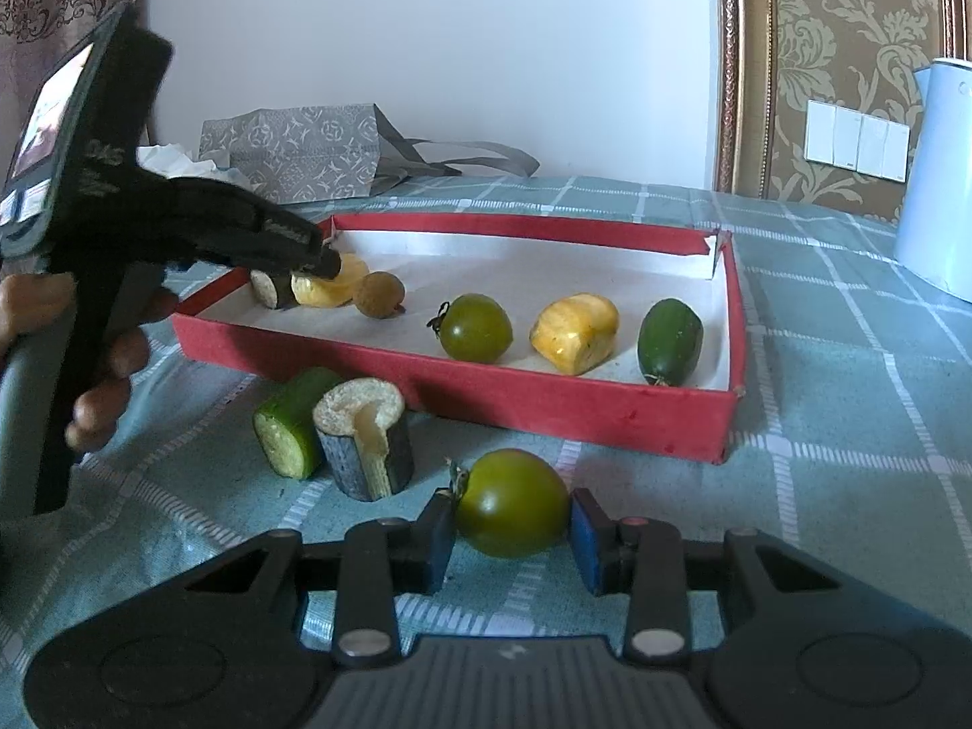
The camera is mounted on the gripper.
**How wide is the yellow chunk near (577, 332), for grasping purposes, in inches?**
2

